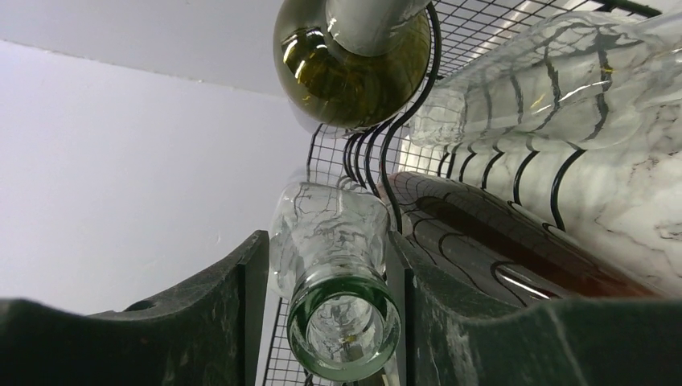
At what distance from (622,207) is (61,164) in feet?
2.214

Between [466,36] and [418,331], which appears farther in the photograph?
[466,36]

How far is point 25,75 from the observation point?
0.537m

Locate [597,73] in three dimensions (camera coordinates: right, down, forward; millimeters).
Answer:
(145, -69, 196)

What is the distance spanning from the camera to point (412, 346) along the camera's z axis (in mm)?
82

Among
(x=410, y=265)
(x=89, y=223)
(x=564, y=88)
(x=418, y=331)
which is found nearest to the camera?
(x=418, y=331)

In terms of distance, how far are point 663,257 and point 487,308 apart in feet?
0.444

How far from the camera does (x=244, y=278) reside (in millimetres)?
94

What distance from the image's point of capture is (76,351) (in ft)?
0.130

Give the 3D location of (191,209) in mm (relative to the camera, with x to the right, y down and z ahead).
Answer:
(-239, 23, 548)

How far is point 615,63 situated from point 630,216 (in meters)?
0.084

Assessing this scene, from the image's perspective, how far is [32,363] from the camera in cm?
3.4

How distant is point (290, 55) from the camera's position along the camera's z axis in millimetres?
151

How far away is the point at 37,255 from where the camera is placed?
50.8cm

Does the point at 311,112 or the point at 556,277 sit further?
the point at 311,112

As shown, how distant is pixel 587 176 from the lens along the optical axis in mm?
195

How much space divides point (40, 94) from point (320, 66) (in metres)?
0.615
